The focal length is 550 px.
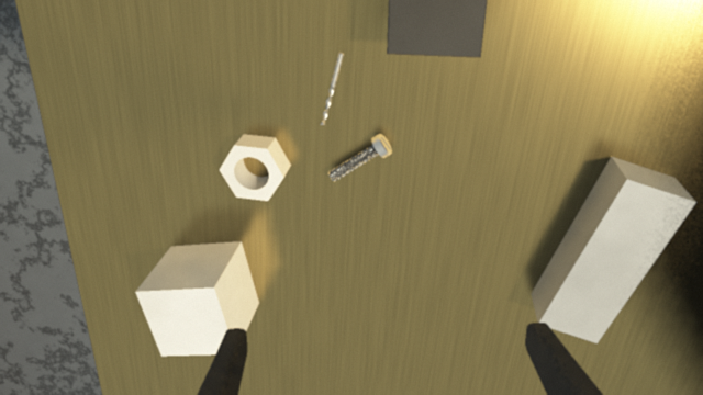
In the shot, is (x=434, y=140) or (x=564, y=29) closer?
(x=564, y=29)

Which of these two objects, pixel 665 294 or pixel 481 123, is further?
pixel 665 294

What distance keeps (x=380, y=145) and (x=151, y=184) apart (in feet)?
0.582

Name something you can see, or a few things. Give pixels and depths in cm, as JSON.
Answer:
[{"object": "bolt", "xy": [363, 157], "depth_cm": 36.4}, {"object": "block", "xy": [609, 248], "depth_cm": 34.4}, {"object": "nut", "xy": [250, 181], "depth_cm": 38.5}]

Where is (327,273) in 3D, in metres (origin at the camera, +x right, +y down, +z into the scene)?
(-0.018, 0.059, 0.425)

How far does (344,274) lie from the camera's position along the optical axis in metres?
0.423

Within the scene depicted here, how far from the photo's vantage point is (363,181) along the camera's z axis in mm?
384

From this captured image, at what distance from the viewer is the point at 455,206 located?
15.09 inches

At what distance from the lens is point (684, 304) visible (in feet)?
1.292

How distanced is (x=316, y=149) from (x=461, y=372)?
222 mm

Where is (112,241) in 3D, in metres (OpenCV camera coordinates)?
(-0.190, 0.035, 0.440)

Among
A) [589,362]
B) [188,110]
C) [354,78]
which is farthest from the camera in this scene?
[589,362]

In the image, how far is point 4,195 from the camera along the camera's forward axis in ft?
4.189

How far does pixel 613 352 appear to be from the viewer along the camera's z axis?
1.384 feet

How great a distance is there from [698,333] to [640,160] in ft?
0.492

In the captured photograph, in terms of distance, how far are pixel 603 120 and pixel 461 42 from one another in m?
0.118

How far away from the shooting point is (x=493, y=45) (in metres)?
0.330

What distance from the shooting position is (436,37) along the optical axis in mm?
285
